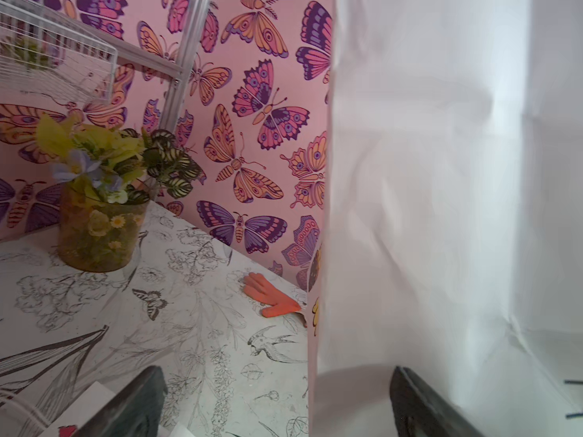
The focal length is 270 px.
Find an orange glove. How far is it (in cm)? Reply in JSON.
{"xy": [260, 290], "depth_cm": 73.9}
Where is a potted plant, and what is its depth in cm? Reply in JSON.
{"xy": [113, 165], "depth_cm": 49.9}
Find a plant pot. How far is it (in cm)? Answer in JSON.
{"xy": [99, 227], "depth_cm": 52.2}
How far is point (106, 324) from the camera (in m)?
0.481
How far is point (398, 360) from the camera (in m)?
0.103
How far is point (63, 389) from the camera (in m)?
0.375
